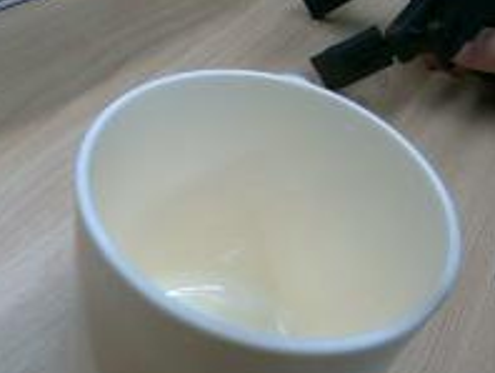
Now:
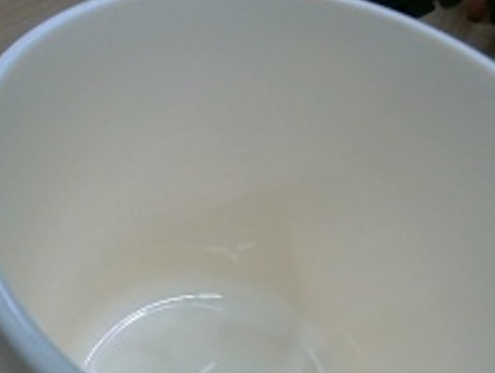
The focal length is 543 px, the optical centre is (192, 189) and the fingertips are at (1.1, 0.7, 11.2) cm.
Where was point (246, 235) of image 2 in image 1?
[234, 244]
